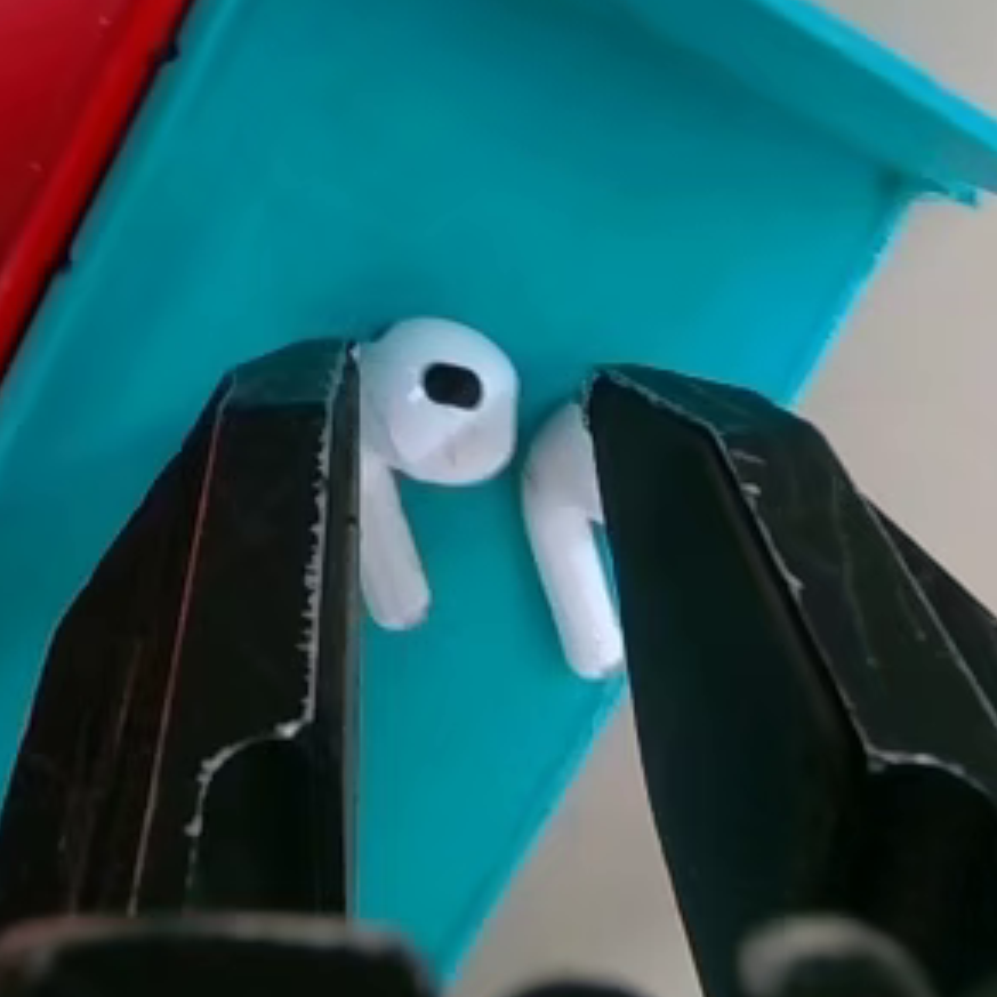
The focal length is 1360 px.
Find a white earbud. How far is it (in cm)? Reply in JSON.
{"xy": [563, 505], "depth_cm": 13.2}
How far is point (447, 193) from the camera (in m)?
0.128
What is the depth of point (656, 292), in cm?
13.5
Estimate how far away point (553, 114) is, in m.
0.128
